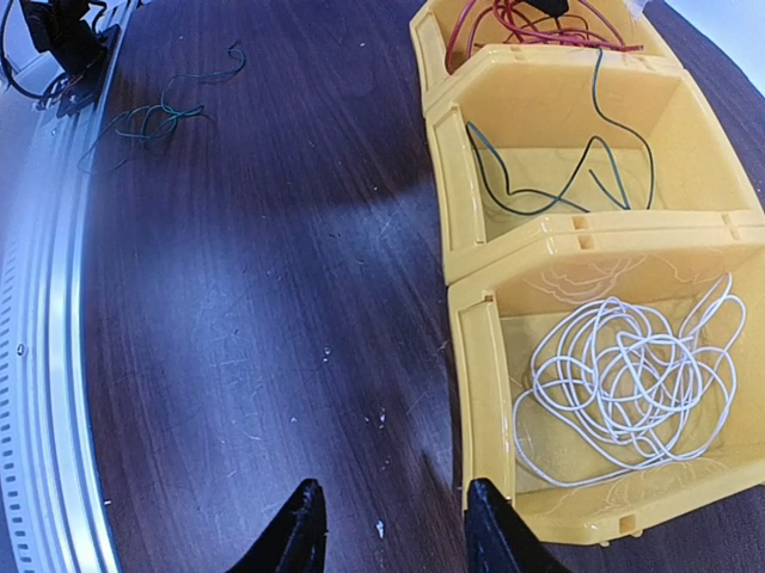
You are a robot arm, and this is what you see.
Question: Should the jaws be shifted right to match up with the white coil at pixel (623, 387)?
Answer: yes

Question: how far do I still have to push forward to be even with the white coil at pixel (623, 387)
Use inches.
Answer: The axial distance from the jaws to the white coil at pixel (623, 387) is 4 inches.

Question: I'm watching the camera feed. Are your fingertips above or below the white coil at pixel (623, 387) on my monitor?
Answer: The fingertips appear below the white coil at pixel (623, 387) in the image.

